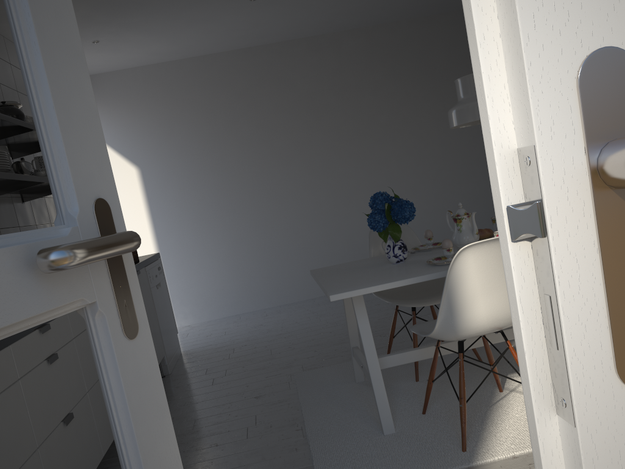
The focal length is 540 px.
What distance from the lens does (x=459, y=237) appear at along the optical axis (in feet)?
8.52

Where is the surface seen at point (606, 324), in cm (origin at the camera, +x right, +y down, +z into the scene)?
(19, 4, 35)

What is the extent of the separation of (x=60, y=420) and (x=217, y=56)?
4166 mm

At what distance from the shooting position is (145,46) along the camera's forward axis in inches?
183

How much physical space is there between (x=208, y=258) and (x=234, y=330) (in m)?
0.93

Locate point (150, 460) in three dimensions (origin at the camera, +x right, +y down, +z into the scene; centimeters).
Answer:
(-25, 31, 82)

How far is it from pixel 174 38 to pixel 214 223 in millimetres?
1737

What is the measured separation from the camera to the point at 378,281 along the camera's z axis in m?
2.26

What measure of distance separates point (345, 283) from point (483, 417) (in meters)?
0.82

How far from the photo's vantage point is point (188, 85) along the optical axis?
5266 millimetres

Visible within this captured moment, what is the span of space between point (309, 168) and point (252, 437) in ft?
11.1

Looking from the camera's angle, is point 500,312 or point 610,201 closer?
point 610,201

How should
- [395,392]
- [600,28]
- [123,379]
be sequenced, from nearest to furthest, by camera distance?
[600,28], [123,379], [395,392]

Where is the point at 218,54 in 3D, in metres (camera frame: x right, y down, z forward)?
(-0.92, -1.96, 5.27)

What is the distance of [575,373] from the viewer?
0.35 meters

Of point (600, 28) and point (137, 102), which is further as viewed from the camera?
point (137, 102)

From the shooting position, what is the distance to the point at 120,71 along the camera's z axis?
5.19 m

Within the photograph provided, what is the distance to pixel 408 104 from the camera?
5.50 meters

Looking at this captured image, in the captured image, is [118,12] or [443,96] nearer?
[118,12]

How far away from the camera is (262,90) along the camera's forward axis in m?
5.34

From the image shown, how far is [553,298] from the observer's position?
35 cm

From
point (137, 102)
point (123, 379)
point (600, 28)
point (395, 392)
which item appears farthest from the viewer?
point (137, 102)

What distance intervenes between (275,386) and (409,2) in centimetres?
366
